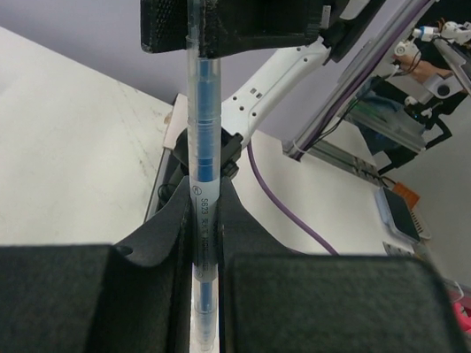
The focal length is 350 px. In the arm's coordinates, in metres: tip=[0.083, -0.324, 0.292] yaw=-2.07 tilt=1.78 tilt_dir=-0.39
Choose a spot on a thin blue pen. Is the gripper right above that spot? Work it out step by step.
Thin blue pen: pixel (203, 150)
Going straight down, the gripper lands: below the image
Error right in the image ≈ -0.017 m
Error up in the image ≈ -0.021 m (measured parallel to the ground, though from here the point appears above the landing spot)
Image right, in the arm's axes = (cos(yaw), sin(yaw)) = (cos(-2.07), sin(-2.07)) = (-0.479, -0.878)
Image up, in the arm's axes = (-sin(yaw), cos(yaw)) = (0.878, -0.479)
Move = error right · image right + error up · image up = -0.017 · (-0.479, -0.878) + (-0.021) · (0.878, -0.479) = (-0.010, 0.025) m
Target = tip + move = (0.083, -0.324) + (-0.010, 0.025) = (0.073, -0.299) m
Length of the move = √((-0.010)² + 0.025²) = 0.027 m
Lined up (within 0.02 m)? 0.027 ≥ 0.02, so no
